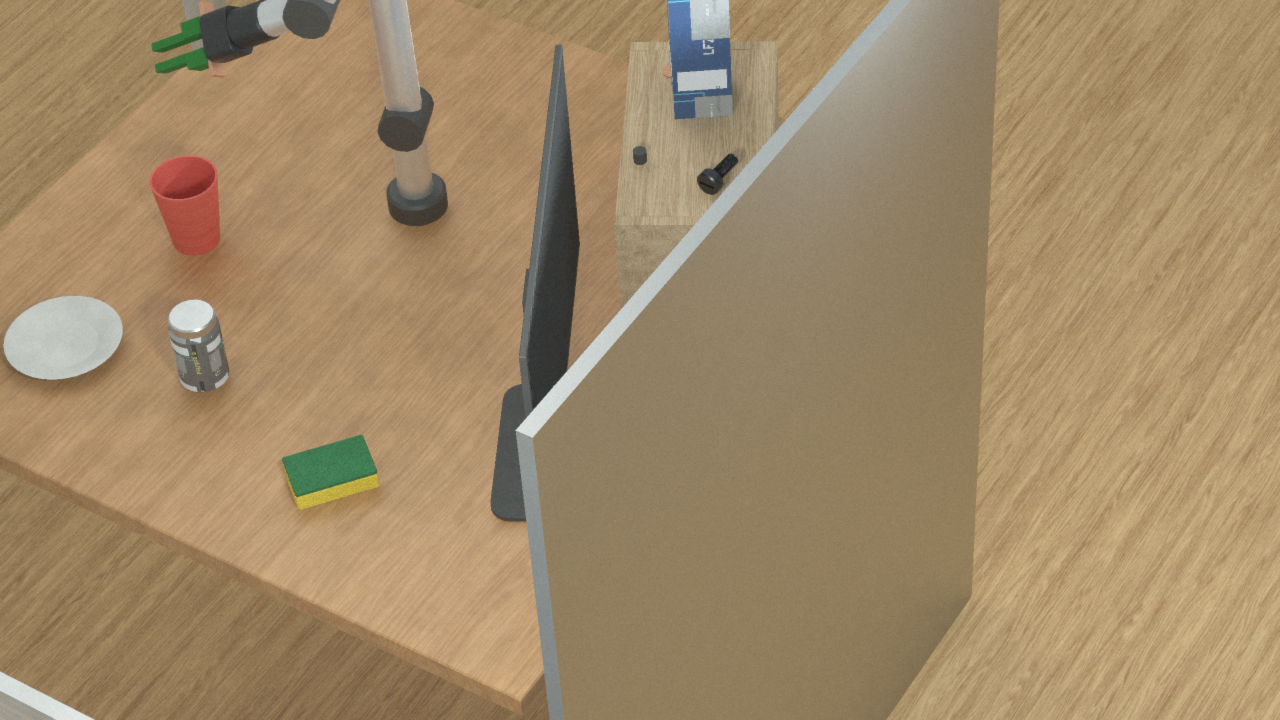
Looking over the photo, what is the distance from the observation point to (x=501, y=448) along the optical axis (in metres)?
3.476

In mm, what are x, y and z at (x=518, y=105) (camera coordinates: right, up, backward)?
(-165, 345, -3939)

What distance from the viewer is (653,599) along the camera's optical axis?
3273 mm

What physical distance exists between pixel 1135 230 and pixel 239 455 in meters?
1.956

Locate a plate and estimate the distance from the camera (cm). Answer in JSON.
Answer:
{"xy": [63, 337], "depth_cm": 365.8}

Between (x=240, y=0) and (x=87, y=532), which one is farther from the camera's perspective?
(x=240, y=0)

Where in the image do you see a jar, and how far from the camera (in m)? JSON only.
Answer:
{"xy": [198, 346], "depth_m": 3.520}

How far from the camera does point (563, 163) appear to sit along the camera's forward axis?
11.061ft

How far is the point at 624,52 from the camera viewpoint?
531.1 centimetres

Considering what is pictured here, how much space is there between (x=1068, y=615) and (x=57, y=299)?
1584mm

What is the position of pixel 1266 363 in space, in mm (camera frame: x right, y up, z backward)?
(1007, -6, -4672)

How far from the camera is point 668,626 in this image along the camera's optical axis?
334.2cm

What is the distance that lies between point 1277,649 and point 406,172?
59.03 inches

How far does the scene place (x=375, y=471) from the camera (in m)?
3.434

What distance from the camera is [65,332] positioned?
3.664 m

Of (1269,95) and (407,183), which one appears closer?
(407,183)

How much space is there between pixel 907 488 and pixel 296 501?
910mm

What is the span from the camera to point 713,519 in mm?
3346
